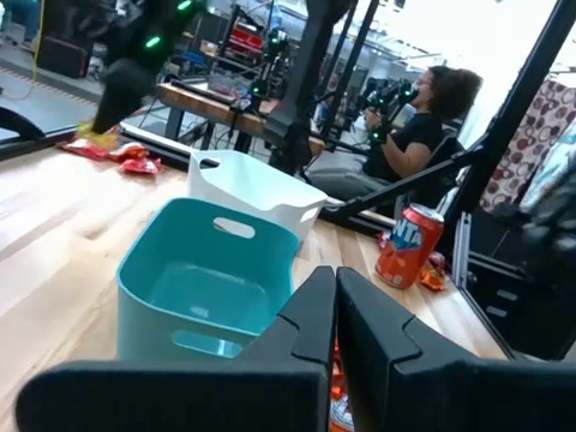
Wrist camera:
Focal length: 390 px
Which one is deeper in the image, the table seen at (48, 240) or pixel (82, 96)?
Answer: pixel (82, 96)
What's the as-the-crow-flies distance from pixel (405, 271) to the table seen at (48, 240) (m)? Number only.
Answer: 0.456
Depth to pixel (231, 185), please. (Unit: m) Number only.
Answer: 0.682
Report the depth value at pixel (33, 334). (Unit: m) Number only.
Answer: 0.295
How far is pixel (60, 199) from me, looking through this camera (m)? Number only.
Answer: 0.493
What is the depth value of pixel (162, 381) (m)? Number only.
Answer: 0.035
